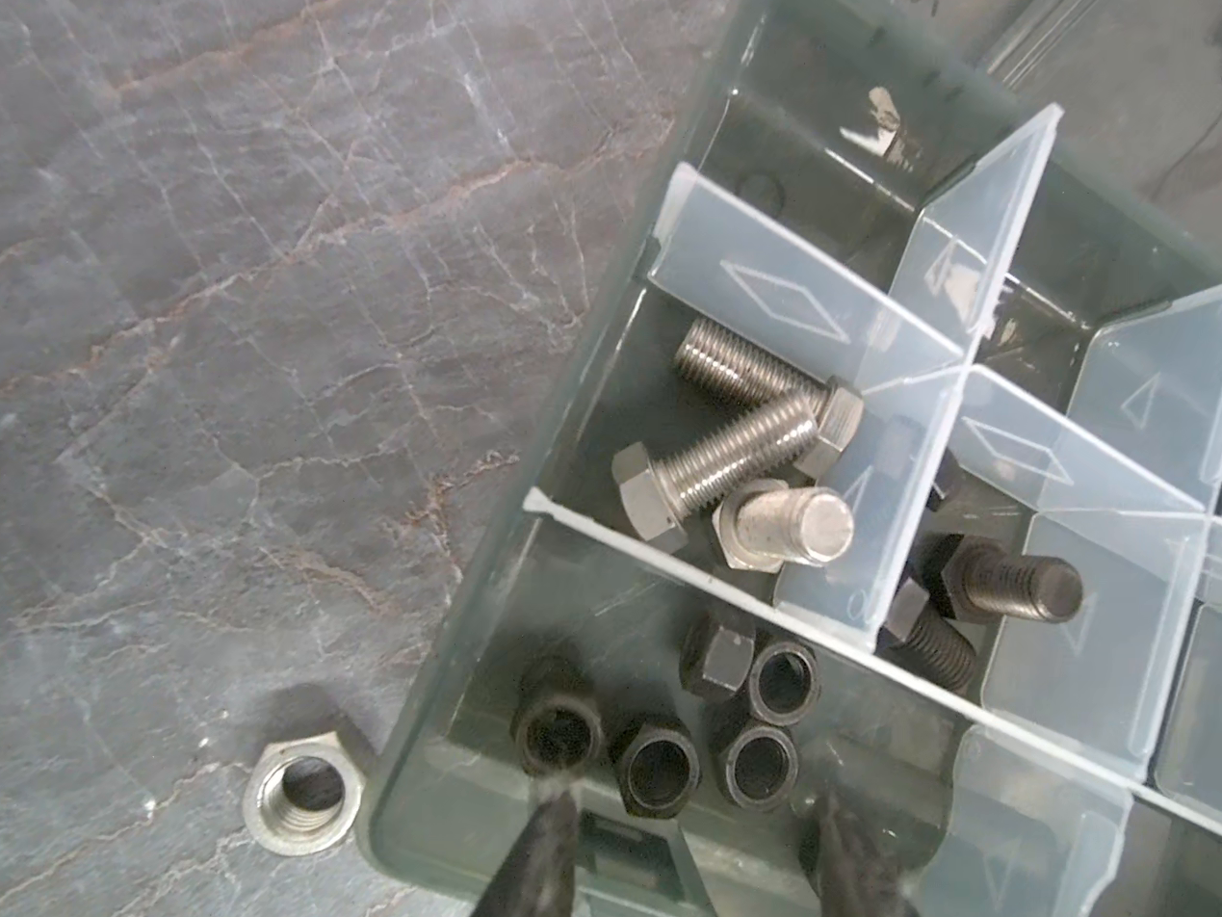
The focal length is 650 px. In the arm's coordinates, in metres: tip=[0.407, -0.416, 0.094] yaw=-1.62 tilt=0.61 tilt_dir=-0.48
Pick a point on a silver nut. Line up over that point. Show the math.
Silver nut: pixel (301, 803)
Where the gripper would land: (609, 702)
Gap right in the image ≈ -0.072 m
Gap up in the image ≈ -0.019 m
Image right, in the arm's axes = (cos(yaw), sin(yaw)) = (cos(-1.62), sin(-1.62)) = (-0.049, -0.999)
Image up, in the arm's axes = (-sin(yaw), cos(yaw)) = (0.999, -0.049)
Move = gap right · image right + gap up · image up = -0.072 · (-0.049, -0.999) + (-0.019) · (0.999, -0.049) = (-0.015, 0.073) m
Goal = tip + move = (0.407, -0.416) + (-0.015, 0.073) = (0.392, -0.343) m
Length of the move = √((-0.015)² + 0.073²) = 0.075 m
Lined up to begin with (within 0.02 m)? 0.075 ≥ 0.02, so no
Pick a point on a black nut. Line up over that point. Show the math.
Black nut: pixel (718, 647)
Where the gripper would land: (609, 702)
Gap right in the image ≈ 0.023 m
Gap up in the image ≈ 0.015 m
Image right, in the arm's axes = (cos(yaw), sin(yaw)) = (cos(-1.62), sin(-1.62)) = (-0.049, -0.999)
Image up, in the arm's axes = (-sin(yaw), cos(yaw)) = (0.999, -0.049)
Move = gap right · image right + gap up · image up = 0.023 · (-0.049, -0.999) + 0.015 · (0.999, -0.049) = (0.014, -0.024) m
Goal = tip + move = (0.407, -0.416) + (0.014, -0.024) = (0.421, -0.440) m
Length of the move = √(0.014² + (-0.024)²) = 0.028 m
Lined up to begin with (within 0.02 m)? 0.028 ≥ 0.02, so no
